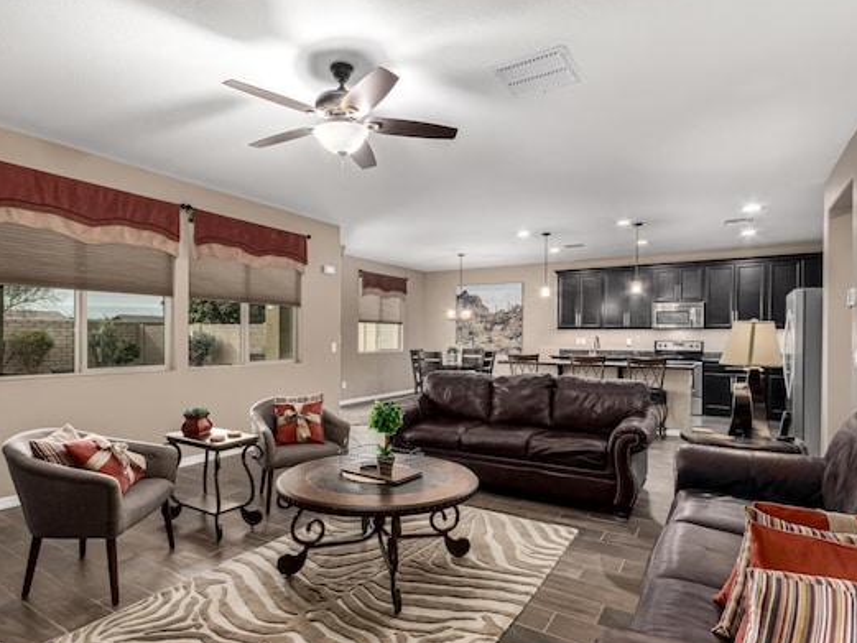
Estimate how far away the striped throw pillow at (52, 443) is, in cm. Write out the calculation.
Endpoints: (31, 439), (78, 438)
True size ≈ 22.8 cm
Apparent size = √((78 − 31)² + (439 − 438)²) = 47 px
Focal length ≈ 510 px
Depth = focal length × true size / apparent size = 510 × 22.8 / 47 = 247.4 cm
